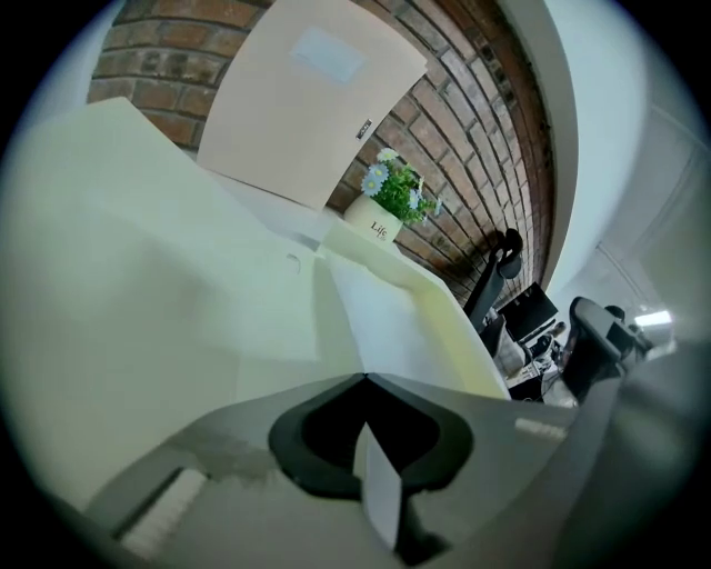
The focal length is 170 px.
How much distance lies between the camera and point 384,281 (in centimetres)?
24.6

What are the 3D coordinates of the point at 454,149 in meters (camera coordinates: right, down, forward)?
(0.238, -0.346, 0.316)

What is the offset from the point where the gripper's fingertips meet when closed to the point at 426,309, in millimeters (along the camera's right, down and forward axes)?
(98, -18, 147)

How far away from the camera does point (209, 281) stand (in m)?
0.106

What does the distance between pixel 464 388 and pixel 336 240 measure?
0.247 meters

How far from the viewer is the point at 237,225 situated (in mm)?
157

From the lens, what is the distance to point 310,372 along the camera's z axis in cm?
11.2

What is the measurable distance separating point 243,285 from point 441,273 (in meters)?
0.747

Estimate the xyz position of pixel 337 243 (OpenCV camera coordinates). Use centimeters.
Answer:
(-2.7, -5.2, 19.5)

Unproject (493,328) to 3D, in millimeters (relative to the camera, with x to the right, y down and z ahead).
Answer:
(917, 281, 954)

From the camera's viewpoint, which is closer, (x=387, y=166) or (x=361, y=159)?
(x=387, y=166)

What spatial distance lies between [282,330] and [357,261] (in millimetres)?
131

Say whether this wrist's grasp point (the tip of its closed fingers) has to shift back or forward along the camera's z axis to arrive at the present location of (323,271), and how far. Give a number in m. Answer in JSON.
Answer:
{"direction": "forward", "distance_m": 0.081}

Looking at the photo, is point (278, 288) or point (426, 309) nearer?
point (278, 288)

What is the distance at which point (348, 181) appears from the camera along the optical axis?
1.102 feet

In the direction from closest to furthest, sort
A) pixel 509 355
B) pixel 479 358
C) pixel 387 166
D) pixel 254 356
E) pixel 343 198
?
pixel 254 356 < pixel 479 358 < pixel 387 166 < pixel 343 198 < pixel 509 355

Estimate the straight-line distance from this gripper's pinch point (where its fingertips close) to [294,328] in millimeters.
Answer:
66

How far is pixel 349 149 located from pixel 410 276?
8.83 inches

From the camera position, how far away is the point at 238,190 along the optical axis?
0.197 m

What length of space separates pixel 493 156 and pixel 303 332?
641 millimetres

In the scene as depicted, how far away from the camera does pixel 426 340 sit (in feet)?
0.682

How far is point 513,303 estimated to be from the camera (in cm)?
117.2

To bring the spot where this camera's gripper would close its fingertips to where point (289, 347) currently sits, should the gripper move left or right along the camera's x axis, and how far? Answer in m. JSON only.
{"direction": "left", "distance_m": 0.060}

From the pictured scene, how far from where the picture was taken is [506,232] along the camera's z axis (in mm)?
565

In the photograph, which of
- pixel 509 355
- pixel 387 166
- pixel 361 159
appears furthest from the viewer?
pixel 509 355

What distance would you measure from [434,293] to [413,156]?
0.321 m

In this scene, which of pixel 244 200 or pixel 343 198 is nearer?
pixel 244 200
